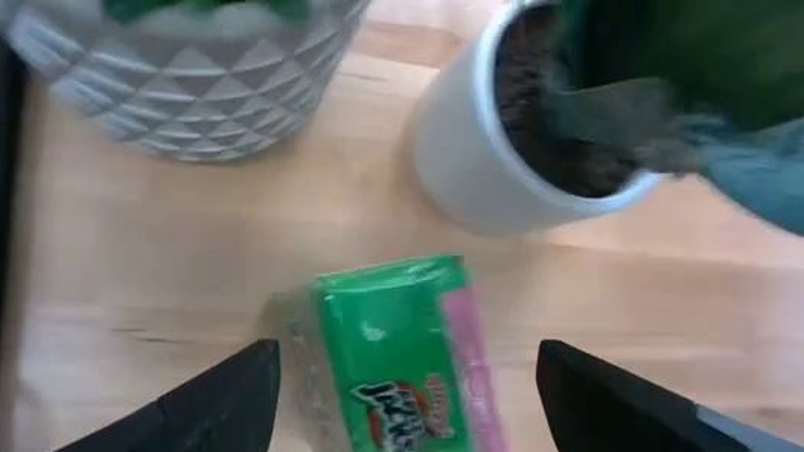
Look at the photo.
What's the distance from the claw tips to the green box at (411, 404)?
About 2 cm straight-line.

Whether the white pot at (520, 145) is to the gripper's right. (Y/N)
Y

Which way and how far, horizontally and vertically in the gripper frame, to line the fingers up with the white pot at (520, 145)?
Move the gripper 5 cm to the right and 4 cm up.

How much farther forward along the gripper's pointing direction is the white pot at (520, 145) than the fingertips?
11 cm in the pointing direction.

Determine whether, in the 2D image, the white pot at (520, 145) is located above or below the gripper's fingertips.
The white pot at (520, 145) appears above the gripper's fingertips in the 2D image.

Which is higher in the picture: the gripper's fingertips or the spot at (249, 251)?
In the picture, the spot at (249, 251) appears higher than the gripper's fingertips.

